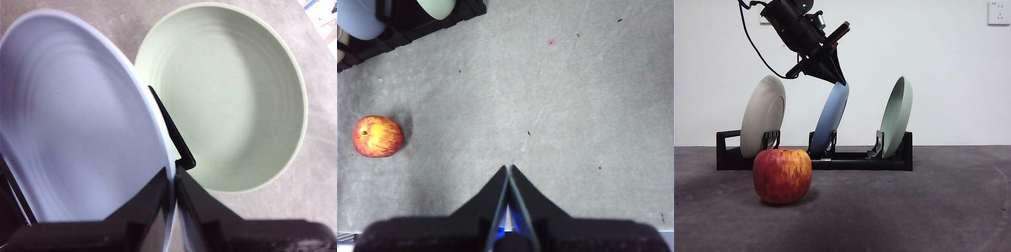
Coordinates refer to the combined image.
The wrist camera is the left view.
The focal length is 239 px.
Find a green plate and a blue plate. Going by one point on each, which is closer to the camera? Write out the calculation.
Green plate: pixel (231, 99), depth ≈ 25.5 cm
Blue plate: pixel (79, 131), depth ≈ 17.1 cm
Compare the depths: 17.1 < 25.5
Closer: blue plate
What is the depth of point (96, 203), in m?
0.18
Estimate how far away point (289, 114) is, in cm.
21.6
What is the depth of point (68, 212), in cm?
19.3
